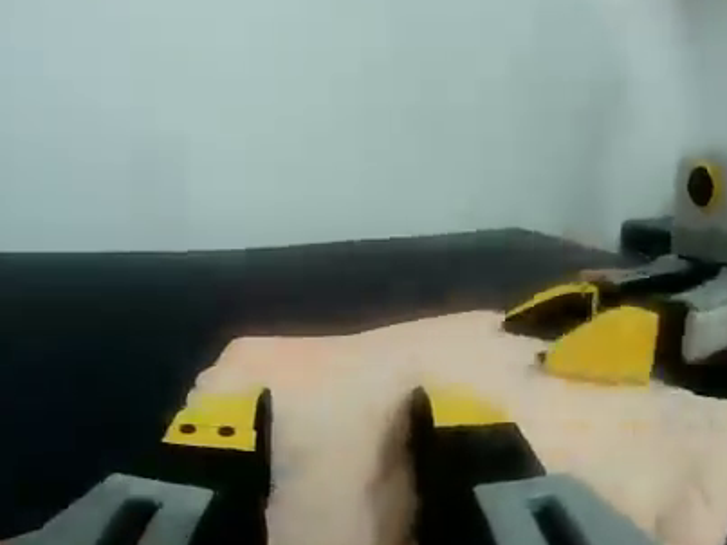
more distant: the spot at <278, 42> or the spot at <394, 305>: The spot at <278, 42>.
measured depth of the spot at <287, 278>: 0.355m.
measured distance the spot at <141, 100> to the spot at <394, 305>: 0.330m.
